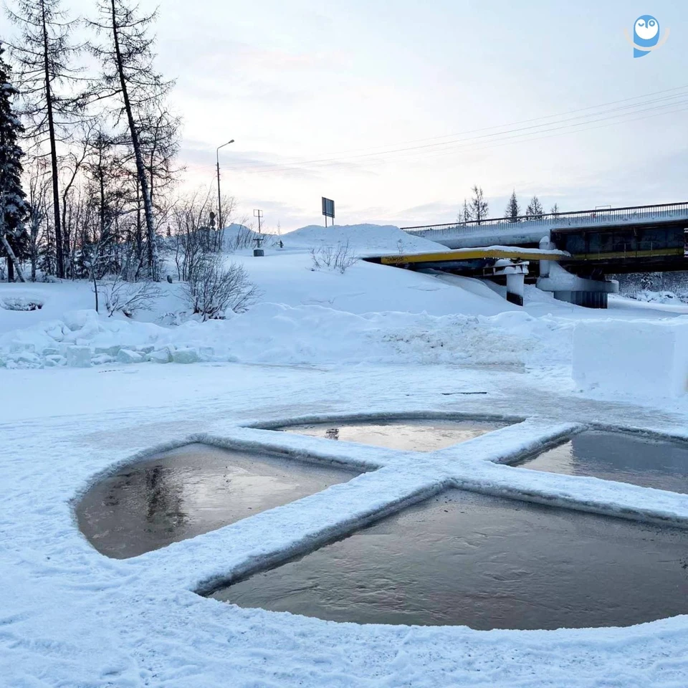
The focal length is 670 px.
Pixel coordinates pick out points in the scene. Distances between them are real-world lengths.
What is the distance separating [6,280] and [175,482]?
27444 millimetres

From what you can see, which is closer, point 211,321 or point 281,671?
point 281,671

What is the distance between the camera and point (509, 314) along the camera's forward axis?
15.7 m

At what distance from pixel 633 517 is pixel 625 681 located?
7.27 ft

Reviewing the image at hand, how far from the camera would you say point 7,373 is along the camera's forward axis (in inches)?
496

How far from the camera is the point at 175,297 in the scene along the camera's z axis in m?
23.0

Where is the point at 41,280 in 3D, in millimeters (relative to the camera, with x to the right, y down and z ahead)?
(-11929, -2499, 26484)

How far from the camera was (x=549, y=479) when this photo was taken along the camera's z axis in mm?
5289

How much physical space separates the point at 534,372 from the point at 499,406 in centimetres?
375

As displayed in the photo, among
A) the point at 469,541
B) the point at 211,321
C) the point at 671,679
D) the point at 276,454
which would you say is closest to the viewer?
the point at 671,679

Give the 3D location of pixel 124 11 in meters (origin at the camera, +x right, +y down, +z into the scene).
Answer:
(-8.09, -12.24, 24.77)

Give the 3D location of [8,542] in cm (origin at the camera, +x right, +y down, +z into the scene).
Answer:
(-205, 121, 411)

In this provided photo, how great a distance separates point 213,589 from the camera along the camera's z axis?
11.6 ft

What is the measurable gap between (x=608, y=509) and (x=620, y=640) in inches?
76.3

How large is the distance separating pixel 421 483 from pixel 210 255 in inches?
766

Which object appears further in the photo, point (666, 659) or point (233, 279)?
point (233, 279)

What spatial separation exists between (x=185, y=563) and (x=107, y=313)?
1829cm

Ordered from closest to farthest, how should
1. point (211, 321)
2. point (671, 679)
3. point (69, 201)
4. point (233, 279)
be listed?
point (671, 679) → point (211, 321) → point (233, 279) → point (69, 201)

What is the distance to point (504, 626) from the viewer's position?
310 centimetres

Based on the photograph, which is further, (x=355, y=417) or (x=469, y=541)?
(x=355, y=417)

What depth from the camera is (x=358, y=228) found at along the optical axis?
4706cm

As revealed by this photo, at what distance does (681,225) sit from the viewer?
34.7m

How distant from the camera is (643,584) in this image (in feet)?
11.8
